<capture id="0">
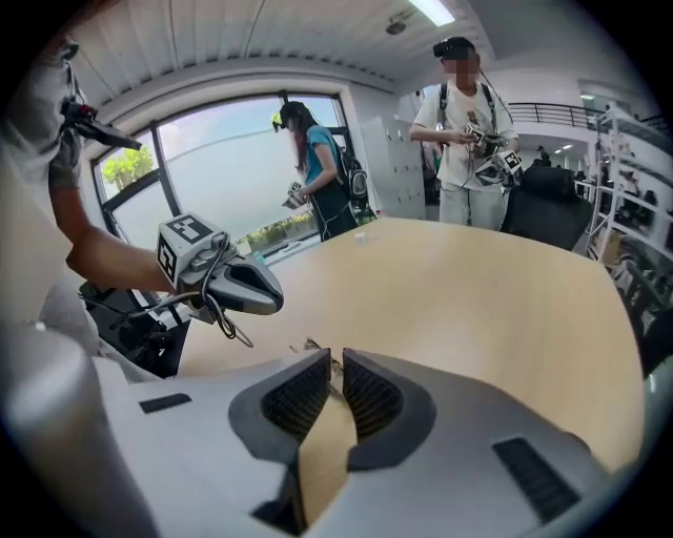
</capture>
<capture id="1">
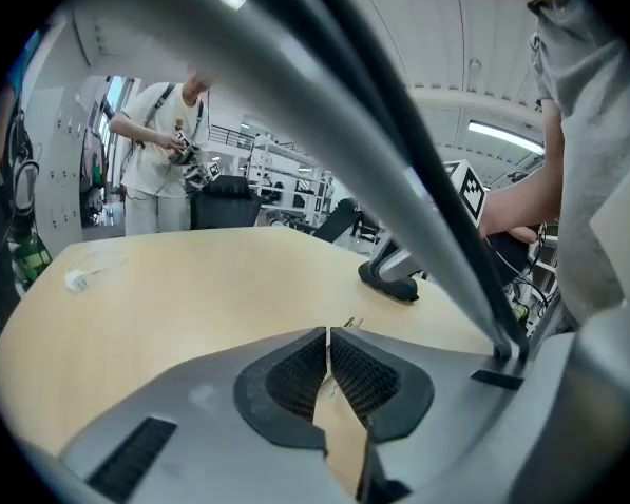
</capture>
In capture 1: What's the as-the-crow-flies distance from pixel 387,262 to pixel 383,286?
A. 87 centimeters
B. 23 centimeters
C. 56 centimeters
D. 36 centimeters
B.
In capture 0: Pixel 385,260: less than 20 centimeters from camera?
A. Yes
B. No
B.
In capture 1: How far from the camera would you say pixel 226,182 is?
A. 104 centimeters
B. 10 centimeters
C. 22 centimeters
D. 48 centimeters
A.
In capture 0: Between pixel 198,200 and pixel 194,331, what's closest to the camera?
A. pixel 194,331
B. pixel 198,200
A.
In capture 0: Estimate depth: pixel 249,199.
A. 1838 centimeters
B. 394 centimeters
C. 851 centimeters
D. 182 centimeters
D.
